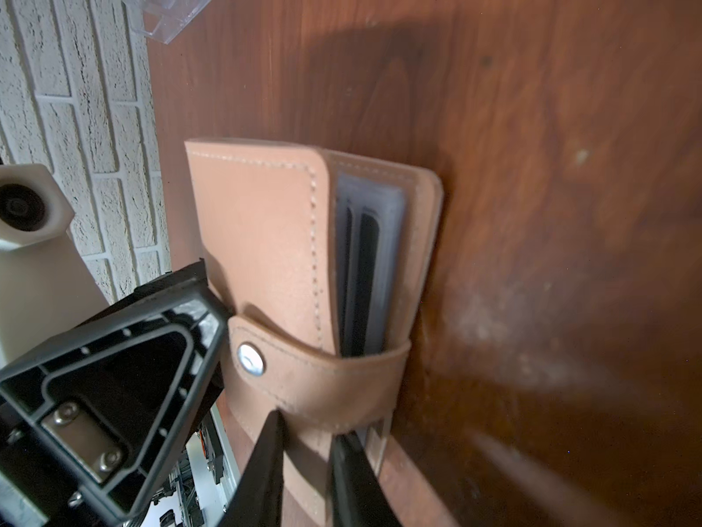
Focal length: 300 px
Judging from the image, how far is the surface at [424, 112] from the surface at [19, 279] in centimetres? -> 17.8
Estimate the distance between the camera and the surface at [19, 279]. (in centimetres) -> 11.5
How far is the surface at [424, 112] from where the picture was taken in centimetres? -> 6.6
